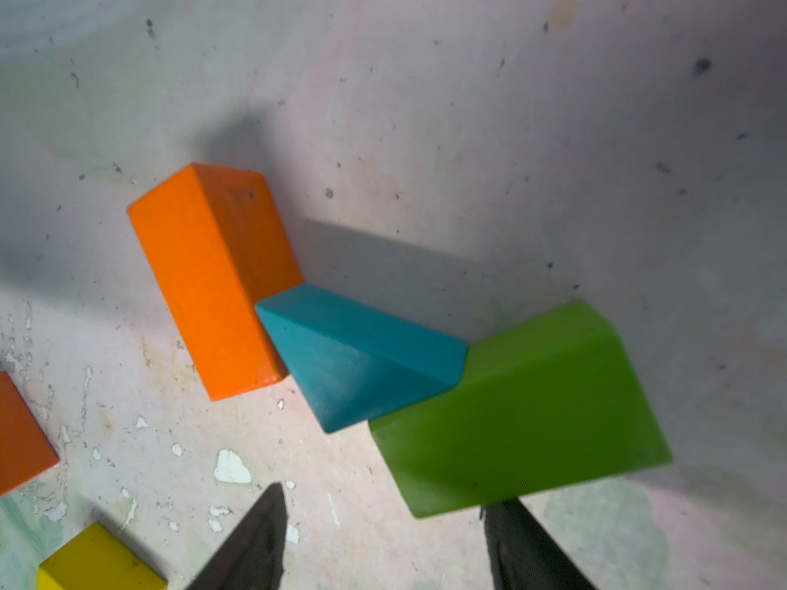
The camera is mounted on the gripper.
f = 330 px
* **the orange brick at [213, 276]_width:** 0.042 m
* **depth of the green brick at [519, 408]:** 0.075 m
